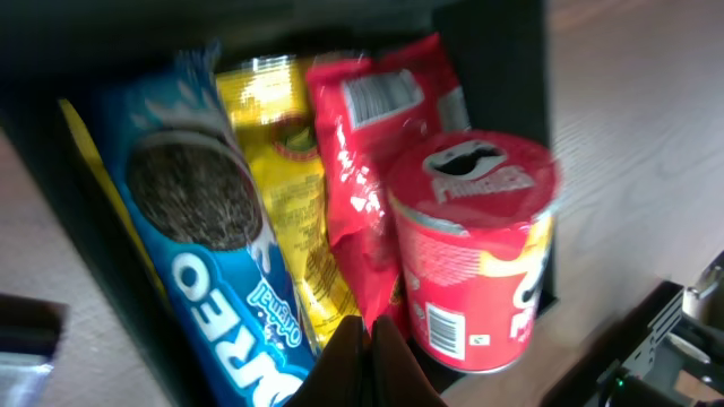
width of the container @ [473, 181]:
5.9 centimeters.
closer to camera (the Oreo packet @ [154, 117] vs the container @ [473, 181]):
The Oreo packet.
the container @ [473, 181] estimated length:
11.6 centimeters.
